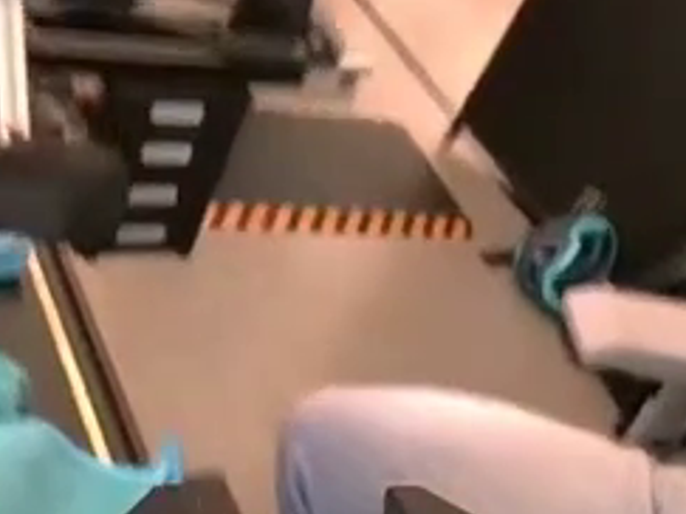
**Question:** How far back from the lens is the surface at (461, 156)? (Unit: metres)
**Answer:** 2.632 m from the camera.

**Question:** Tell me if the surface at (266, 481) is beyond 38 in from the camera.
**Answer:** yes

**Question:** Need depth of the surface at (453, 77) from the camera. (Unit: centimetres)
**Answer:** Its depth is about 290.5 cm.

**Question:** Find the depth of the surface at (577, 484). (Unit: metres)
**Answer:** Maybe 0.825 m.

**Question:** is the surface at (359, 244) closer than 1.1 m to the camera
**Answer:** no

